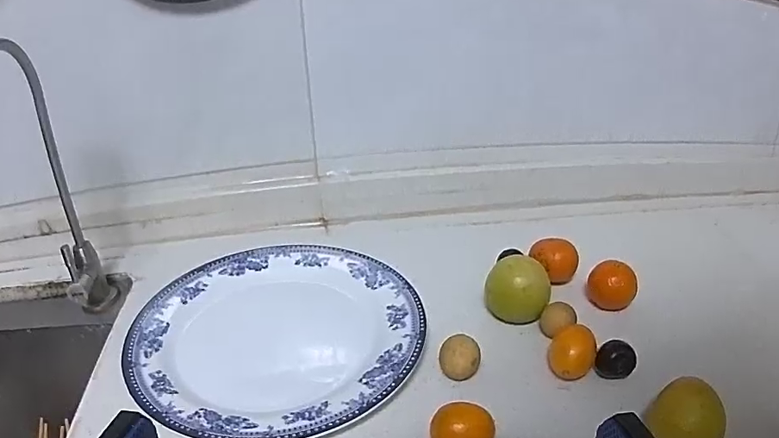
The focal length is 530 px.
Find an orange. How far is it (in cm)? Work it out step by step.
Position in the image: (461, 428)
Endpoints: (430, 428), (495, 428)
Size in pixels = 495 - 430 = 65 px
Real size ≈ 3.6 cm
Depth = focal length × real size / size in pixels = 530 × 3.6 / 65 = 29.4 cm
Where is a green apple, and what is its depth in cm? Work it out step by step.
Position in the image: (519, 284)
Endpoints: (517, 254), (517, 323)
Size in pixels = 323 - 254 = 69 px
Real size ≈ 4.9 cm
Depth = focal length × real size / size in pixels = 530 × 4.9 / 69 = 37.6 cm
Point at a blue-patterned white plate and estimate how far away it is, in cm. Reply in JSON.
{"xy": [264, 347], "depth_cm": 36.7}
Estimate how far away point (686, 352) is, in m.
0.339
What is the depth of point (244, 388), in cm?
33.3
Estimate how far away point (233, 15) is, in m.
0.426
